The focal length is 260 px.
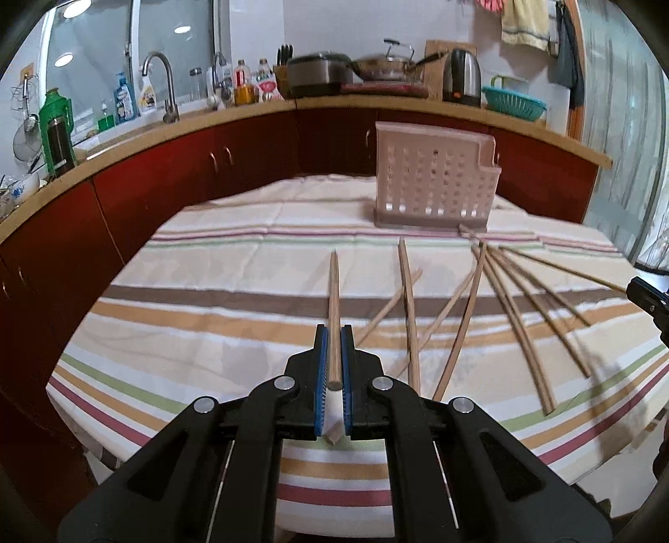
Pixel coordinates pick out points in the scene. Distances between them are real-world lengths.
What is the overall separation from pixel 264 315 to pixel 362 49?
1527 millimetres

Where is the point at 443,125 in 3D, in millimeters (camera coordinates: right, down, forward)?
(327, -436, 643)

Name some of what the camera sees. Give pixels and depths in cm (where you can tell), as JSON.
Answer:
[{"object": "kitchen counter", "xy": [167, 129], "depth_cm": 51.5}, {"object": "kettle", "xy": [460, 75], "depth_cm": 61.1}, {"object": "wooden chopstick", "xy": [333, 300]}, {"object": "striped tablecloth", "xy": [217, 317], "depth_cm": 24.7}]

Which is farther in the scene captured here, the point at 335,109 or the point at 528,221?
the point at 335,109

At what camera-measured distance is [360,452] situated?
0.145m

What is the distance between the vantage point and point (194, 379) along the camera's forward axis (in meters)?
0.189

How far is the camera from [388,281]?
0.284 meters

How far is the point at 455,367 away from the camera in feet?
0.633

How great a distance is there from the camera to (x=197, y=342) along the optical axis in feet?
0.724

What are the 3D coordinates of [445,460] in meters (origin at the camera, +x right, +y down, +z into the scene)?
(0.032, 0.054, 0.053)

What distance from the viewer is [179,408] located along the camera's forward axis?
0.165 meters

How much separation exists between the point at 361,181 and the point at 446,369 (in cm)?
48.8

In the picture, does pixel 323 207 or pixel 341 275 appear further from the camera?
pixel 323 207

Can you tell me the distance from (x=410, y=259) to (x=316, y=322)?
0.147 meters

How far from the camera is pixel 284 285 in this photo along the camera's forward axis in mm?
284

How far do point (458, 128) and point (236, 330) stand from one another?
771mm

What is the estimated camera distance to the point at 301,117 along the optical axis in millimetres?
903

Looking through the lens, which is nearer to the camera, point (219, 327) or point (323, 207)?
point (219, 327)
